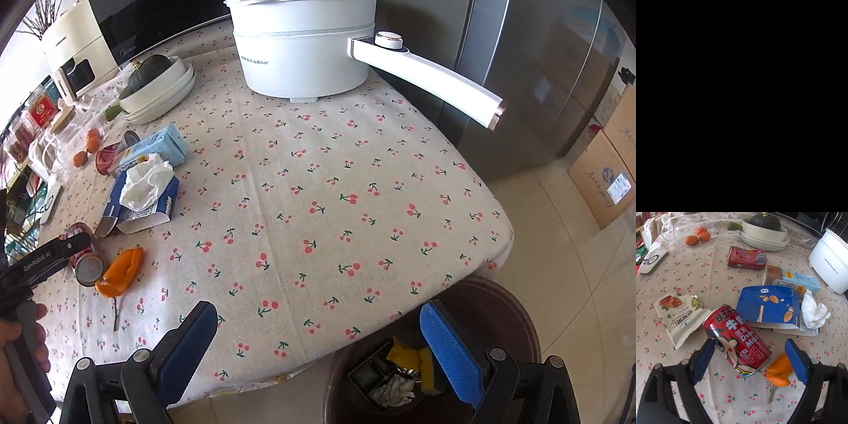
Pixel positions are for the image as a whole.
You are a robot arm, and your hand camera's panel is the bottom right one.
Could you tell me how far apart the snack wrapper located at 680,314 and the orange peel located at 778,370 really are, in centimetres? Tell me briefly. ~17.0cm
What is the depth value of the milk carton located at 793,280, in centimetres? Answer in a sentence. It's roughly 16.3cm from the lens.
What depth does the camera see the crumpled tissue located at 813,311 at, in centimetres? Answer in a sentence. I'd estimate 13.5cm.
